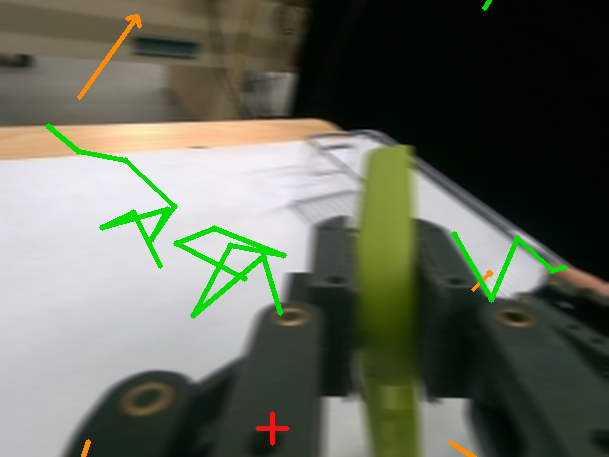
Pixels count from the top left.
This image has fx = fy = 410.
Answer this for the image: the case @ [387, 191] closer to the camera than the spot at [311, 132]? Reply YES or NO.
YES
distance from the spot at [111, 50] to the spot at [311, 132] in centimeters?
Estimated: 102.8 cm.
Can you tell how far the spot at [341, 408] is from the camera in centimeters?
Maybe 24.6 cm.
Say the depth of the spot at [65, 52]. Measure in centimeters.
Somewhere near 126.6 cm.
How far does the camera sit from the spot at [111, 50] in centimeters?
I'd say 132.6 cm.
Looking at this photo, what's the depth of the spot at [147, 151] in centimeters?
41.8 cm from the camera.
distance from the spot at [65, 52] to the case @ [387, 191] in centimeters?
I get 145.8 cm.
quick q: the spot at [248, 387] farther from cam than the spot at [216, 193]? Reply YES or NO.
NO
